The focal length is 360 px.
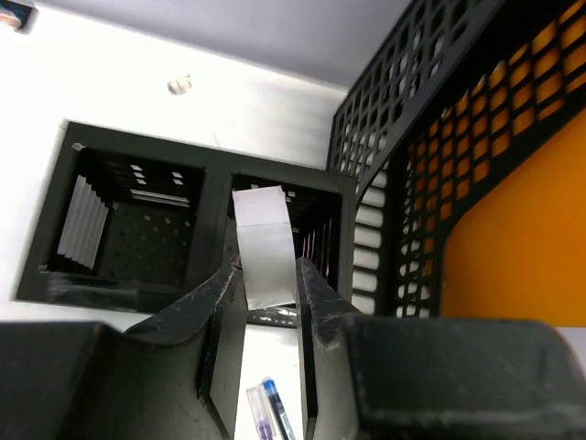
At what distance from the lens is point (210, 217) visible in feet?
0.715

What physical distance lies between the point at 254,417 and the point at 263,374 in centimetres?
3.6

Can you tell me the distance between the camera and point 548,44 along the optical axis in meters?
0.241

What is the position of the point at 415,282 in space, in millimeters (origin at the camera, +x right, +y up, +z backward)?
(120, -55, -332)

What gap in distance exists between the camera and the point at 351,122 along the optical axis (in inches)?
13.69

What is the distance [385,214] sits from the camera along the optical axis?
396 mm

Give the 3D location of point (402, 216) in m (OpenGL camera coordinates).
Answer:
(0.126, 0.007, -0.390)

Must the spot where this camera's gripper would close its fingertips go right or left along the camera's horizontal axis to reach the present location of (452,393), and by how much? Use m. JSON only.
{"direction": "right", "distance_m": 0.019}

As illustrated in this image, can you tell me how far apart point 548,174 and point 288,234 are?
0.703ft

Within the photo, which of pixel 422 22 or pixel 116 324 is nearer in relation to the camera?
pixel 422 22

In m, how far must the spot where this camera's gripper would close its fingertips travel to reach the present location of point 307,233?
0.159

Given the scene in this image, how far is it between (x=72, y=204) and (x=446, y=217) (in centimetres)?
28.5

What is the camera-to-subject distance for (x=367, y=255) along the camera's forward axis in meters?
0.378

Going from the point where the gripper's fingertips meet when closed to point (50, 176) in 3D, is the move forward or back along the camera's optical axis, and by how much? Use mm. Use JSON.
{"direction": "forward", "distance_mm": 55}

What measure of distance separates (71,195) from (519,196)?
30.8cm

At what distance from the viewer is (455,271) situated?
34.0cm

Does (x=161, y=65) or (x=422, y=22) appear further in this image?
(x=161, y=65)

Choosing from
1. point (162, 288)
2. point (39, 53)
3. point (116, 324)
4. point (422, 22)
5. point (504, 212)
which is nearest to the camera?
point (162, 288)

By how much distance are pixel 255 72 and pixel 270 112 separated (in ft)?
0.172

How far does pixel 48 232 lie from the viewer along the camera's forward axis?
19.6cm

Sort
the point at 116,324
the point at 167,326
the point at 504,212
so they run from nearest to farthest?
the point at 167,326 → the point at 504,212 → the point at 116,324

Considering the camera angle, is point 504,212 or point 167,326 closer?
point 167,326

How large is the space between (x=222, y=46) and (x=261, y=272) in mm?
355

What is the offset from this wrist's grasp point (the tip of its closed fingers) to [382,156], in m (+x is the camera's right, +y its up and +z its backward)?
(0.074, 0.065, -0.107)

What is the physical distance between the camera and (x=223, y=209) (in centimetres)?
22.1

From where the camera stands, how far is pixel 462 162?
307mm

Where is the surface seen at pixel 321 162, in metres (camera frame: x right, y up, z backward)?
(0.040, 0.067, -0.400)
